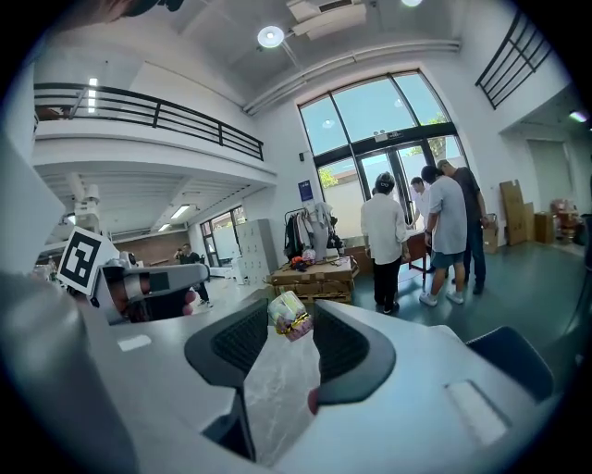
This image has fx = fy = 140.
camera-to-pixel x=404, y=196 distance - 2.3 m
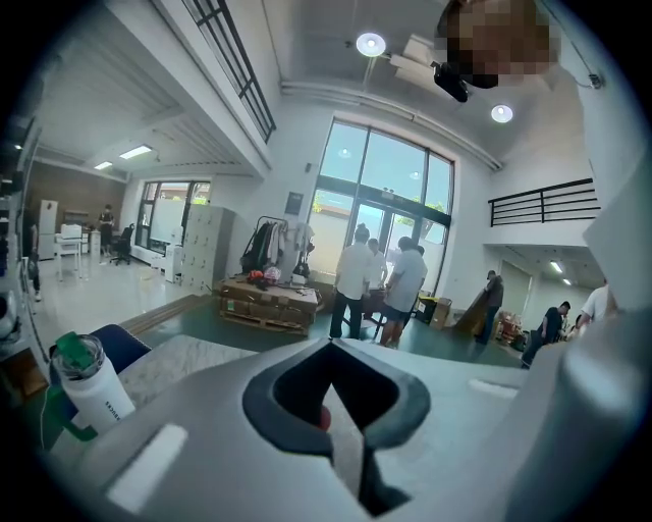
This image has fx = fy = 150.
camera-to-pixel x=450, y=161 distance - 3.0 m
